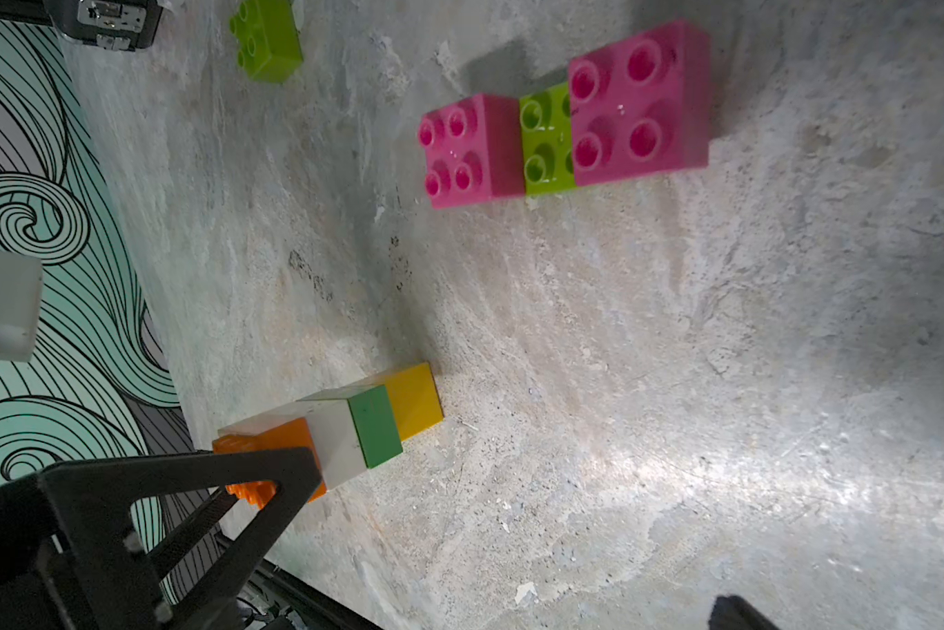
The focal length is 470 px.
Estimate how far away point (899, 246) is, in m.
0.116
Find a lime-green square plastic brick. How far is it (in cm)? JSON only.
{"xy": [270, 60], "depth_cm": 25.3}
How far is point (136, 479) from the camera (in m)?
0.144
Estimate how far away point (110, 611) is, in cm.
13.2
